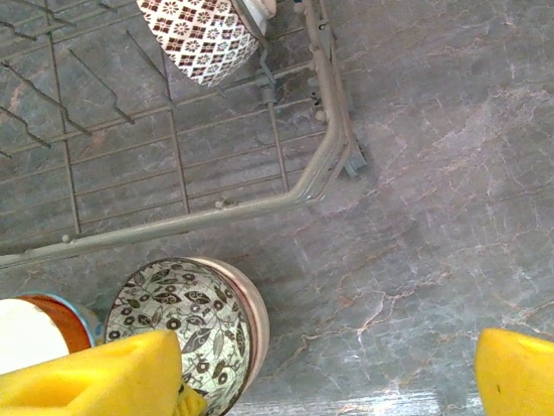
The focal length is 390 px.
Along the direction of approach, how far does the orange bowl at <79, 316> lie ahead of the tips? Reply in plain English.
For the fingertips to be even with the orange bowl at <79, 316>, the arm must advance 0.177 metres.
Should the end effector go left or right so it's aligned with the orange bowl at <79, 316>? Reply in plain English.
To line up with the orange bowl at <79, 316>, the gripper must shift left.
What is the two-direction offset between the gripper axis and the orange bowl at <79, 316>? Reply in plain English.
To center the orange bowl at <79, 316> on the tool axis, the gripper moves 0.202 metres left and 0.153 metres down.
